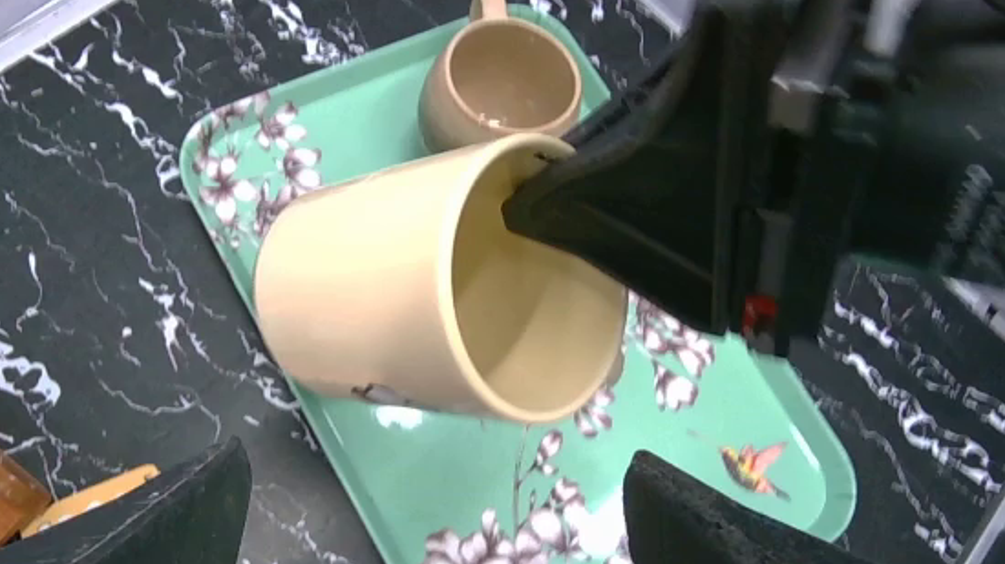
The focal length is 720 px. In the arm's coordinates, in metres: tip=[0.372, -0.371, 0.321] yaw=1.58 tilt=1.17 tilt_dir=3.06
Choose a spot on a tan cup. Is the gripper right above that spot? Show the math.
Tan cup: pixel (399, 296)
Where the gripper would land: (335, 539)
Gap right in the picture ≈ -0.004 m
Gap up in the picture ≈ 0.045 m
Picture right, in the arm's axes = (cos(yaw), sin(yaw)) = (cos(1.58), sin(1.58)) = (-0.009, 1.000)
Picture up, in the arm's axes = (-sin(yaw), cos(yaw)) = (-1.000, -0.009)
Move = gap right × picture right + gap up × picture up = -0.004 × (-0.009, 1.000) + 0.045 × (-1.000, -0.009) = (-0.045, -0.004) m
Goal = tip + move = (0.372, -0.371) + (-0.045, -0.004) = (0.327, -0.375) m
Distance to move = √((-0.045)² + (-0.004)²) = 0.045 m
Lined up (within 0.02 m)? 0.045 ≥ 0.02, so no
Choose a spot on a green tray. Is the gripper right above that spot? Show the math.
Green tray: pixel (492, 517)
Where the gripper would land: (335, 539)
Gap right in the picture ≈ 0.096 m
Gap up in the picture ≈ 0.014 m
Picture right, in the arm's axes = (cos(yaw), sin(yaw)) = (cos(1.58), sin(1.58)) = (-0.009, 1.000)
Picture up, in the arm's axes = (-sin(yaw), cos(yaw)) = (-1.000, -0.009)
Move = gap right × picture right + gap up × picture up = 0.096 × (-0.009, 1.000) + 0.014 × (-1.000, -0.009) = (-0.015, 0.096) m
Goal = tip + move = (0.372, -0.371) + (-0.015, 0.096) = (0.357, -0.275) m
Distance to move = √((-0.015)² + 0.096²) = 0.097 m
Lined up (within 0.02 m)? 0.097 ≥ 0.02, so no
